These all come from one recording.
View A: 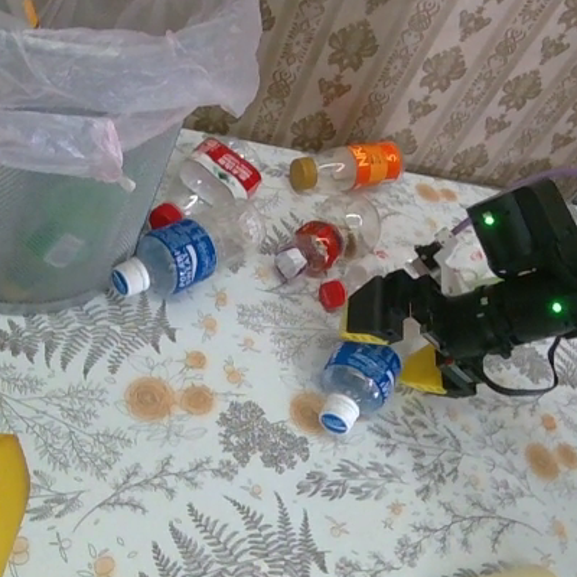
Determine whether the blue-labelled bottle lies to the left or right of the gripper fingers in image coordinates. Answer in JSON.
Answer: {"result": "left"}
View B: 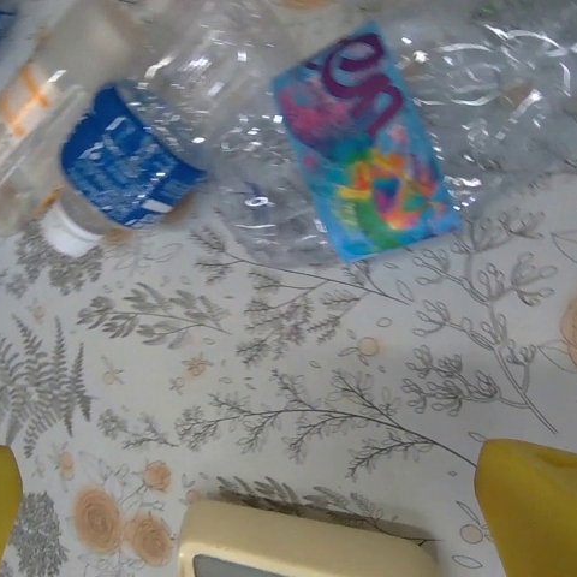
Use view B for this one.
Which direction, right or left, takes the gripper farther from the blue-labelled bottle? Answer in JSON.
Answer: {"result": "right"}
